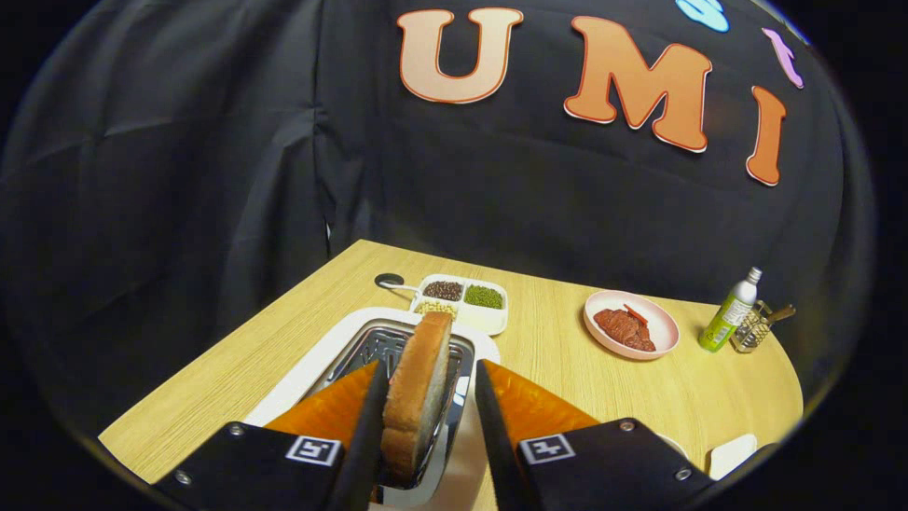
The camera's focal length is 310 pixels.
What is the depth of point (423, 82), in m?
0.69
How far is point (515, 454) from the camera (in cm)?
6.4
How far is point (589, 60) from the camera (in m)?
0.50
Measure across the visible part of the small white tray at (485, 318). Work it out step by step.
Physical span ≈ 16.7 cm
Edge pixels: (417, 286), (507, 314)
Apparent span = √((507 - 417)² + (314 - 286)²) = 94 px
